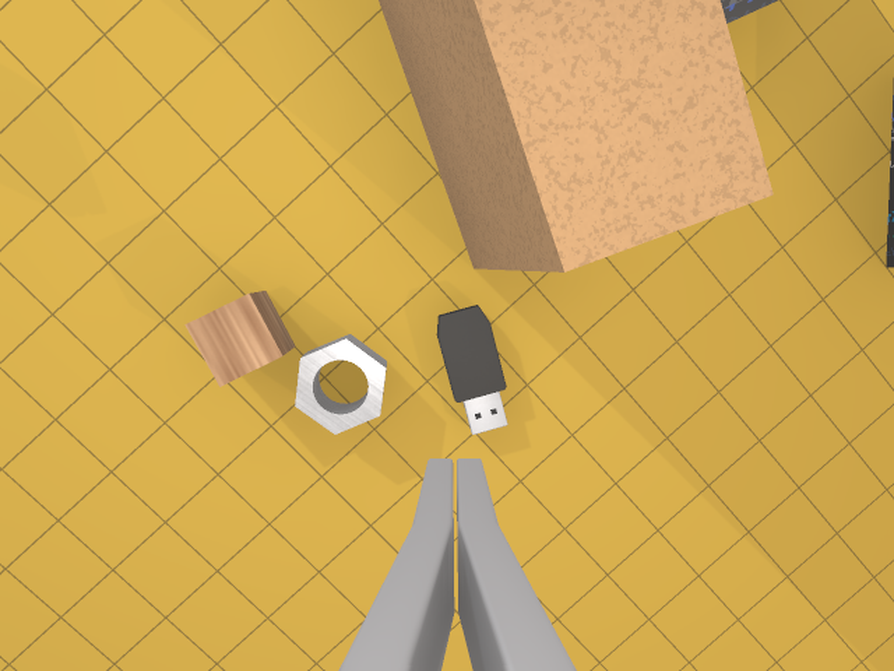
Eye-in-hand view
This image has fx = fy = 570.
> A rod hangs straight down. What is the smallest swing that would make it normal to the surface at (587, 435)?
Around 0°.
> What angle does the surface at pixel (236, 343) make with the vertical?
Around 90°.
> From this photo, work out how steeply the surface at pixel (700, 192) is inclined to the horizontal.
Around 0°.
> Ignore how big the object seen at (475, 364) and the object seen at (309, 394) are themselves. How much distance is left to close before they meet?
Around 0.7 inches.
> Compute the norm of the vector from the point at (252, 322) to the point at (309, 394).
Around 1.1 inches.
